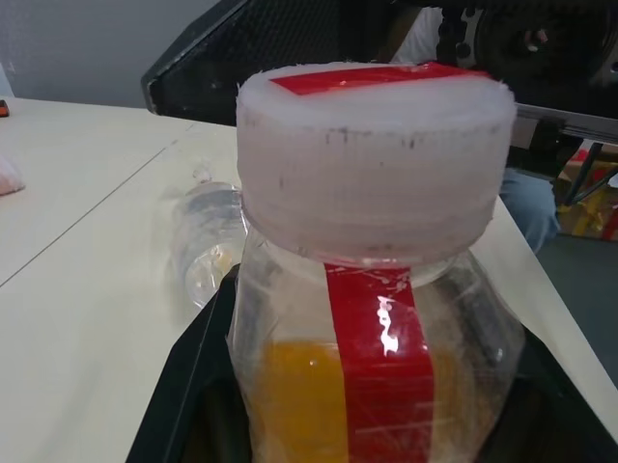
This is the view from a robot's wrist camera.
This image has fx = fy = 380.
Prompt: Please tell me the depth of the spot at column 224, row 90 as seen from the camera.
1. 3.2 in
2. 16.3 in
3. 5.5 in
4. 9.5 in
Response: 1

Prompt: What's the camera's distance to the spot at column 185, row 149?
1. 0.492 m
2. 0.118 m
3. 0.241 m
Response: 1

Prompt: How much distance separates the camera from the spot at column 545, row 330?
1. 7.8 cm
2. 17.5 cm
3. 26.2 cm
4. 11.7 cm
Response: 3

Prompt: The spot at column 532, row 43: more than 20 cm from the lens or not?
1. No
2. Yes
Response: 1

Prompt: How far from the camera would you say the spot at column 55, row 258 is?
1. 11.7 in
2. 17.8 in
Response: 1

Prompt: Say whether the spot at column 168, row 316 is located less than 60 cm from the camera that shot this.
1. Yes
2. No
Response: 1

